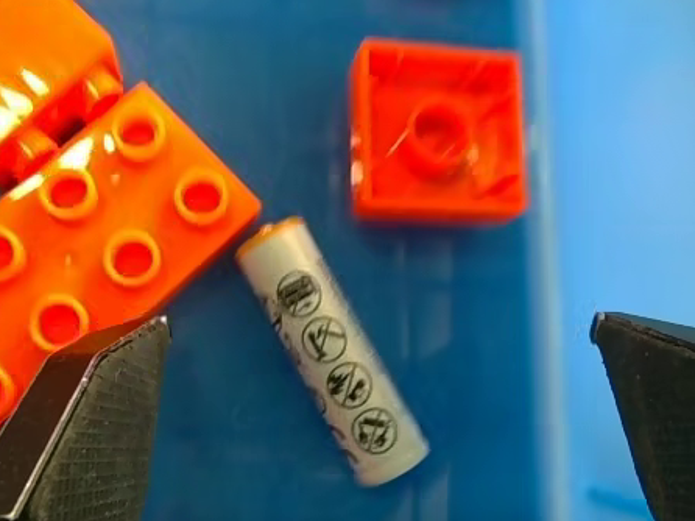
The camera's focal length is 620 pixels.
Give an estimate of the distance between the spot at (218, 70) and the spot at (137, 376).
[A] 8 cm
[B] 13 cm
A
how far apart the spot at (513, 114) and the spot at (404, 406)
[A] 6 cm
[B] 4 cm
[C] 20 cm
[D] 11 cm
A
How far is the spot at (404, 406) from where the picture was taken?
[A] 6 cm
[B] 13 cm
B
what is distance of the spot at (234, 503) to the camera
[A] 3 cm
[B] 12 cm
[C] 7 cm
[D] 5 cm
B
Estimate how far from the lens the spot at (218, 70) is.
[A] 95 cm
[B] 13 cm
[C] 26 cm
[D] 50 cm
B
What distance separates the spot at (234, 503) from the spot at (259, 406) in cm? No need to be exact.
2 cm
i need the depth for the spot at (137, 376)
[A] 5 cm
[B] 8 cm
B
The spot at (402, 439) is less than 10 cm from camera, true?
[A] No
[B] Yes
A
